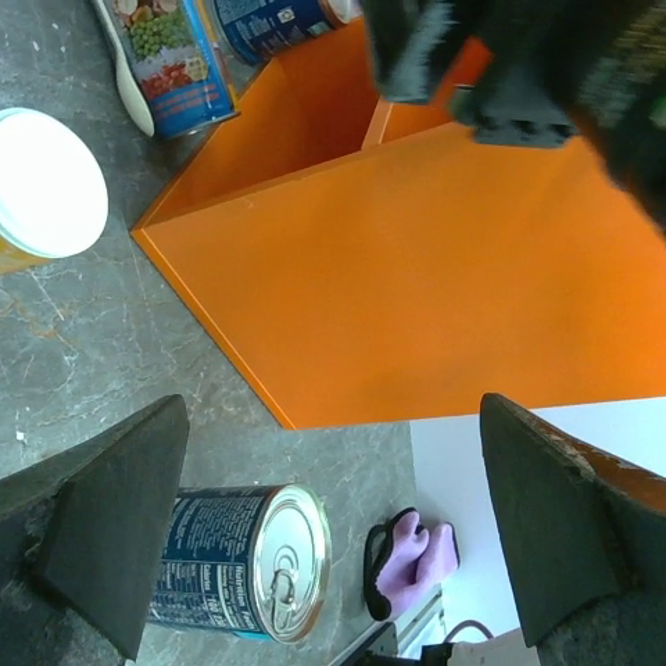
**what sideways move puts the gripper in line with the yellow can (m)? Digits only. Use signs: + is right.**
-0.135

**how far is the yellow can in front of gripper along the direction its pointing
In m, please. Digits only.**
0.108

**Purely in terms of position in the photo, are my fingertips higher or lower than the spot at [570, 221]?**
lower

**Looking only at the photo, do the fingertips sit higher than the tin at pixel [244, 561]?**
yes

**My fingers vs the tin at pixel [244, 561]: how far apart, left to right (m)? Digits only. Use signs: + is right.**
-0.045

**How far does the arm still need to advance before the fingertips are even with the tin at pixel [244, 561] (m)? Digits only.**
0.005

